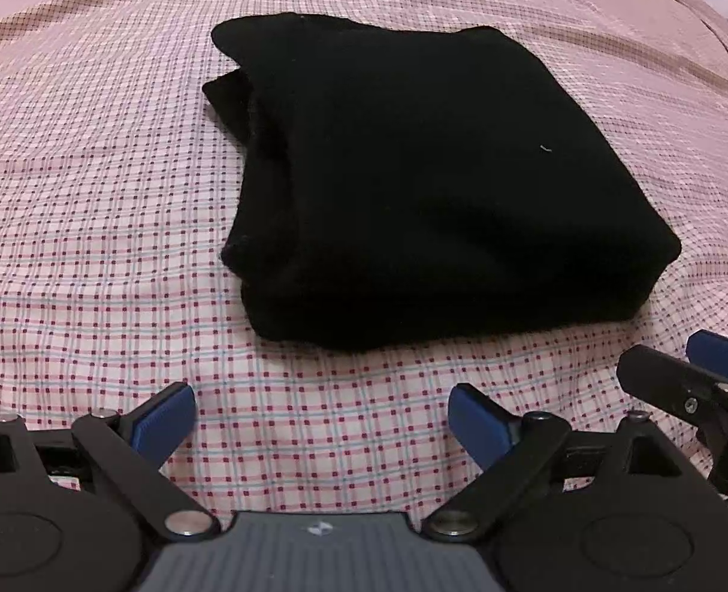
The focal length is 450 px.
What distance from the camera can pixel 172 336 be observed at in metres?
0.16

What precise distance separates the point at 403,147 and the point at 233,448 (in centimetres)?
12.6

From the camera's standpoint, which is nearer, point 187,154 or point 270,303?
point 270,303

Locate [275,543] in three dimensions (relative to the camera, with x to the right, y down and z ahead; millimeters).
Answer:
(-12, 35, 56)

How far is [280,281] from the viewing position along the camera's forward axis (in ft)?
0.48

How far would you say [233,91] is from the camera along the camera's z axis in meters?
0.25

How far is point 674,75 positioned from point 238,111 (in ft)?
2.08

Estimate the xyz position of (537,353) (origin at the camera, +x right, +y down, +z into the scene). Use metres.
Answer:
(0.074, 0.024, 0.181)

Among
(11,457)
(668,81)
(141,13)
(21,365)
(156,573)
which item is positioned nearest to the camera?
(156,573)

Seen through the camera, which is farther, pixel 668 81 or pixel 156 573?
pixel 668 81

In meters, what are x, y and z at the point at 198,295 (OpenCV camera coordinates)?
(-0.065, 0.000, 0.171)

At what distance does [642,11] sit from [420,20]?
0.74 meters

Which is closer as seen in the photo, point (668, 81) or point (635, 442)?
point (635, 442)

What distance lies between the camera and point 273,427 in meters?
0.15

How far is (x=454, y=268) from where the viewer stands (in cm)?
15.5

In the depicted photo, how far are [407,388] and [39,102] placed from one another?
30.9cm

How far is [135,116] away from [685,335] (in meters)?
0.35

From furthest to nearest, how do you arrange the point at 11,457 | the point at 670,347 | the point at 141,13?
the point at 141,13
the point at 670,347
the point at 11,457

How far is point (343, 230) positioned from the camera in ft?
0.48

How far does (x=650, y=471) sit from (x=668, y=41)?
917mm

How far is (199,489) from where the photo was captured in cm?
13.1

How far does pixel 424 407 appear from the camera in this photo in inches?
6.32

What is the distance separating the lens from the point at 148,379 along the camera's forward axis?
148 mm
